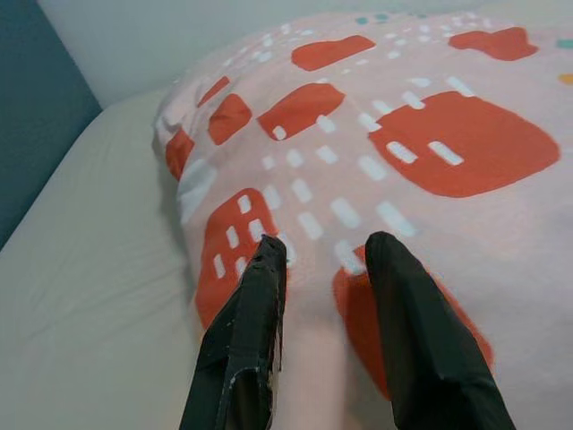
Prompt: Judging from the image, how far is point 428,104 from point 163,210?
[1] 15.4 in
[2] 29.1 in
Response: 1

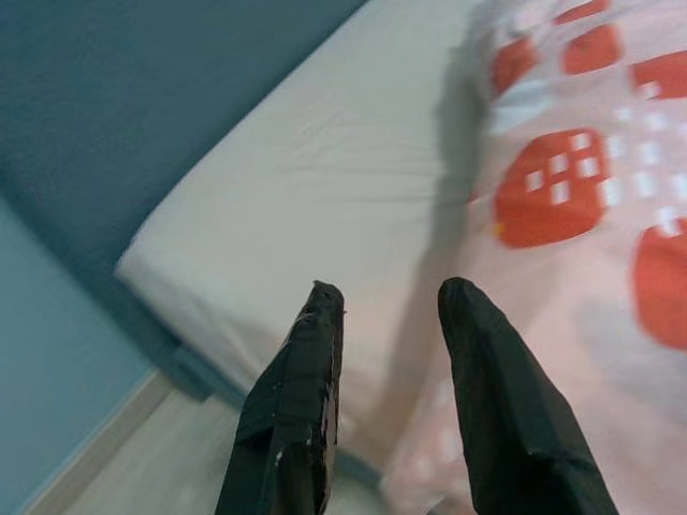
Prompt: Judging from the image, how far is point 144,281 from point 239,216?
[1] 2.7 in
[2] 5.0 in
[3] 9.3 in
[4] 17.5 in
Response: 2

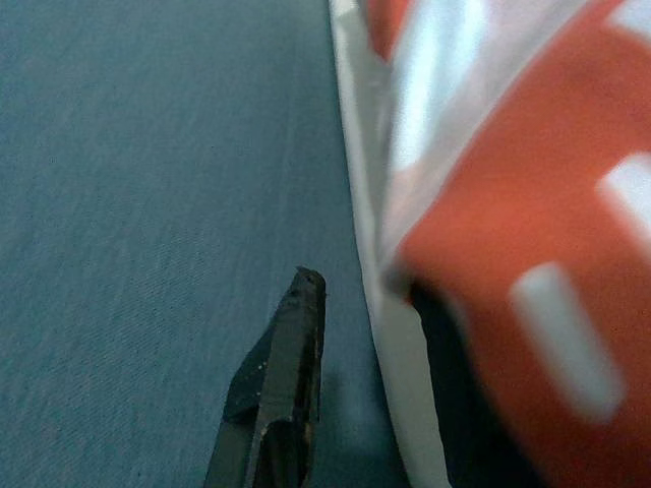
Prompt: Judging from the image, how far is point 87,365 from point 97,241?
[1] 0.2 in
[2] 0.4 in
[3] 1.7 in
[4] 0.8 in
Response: 3

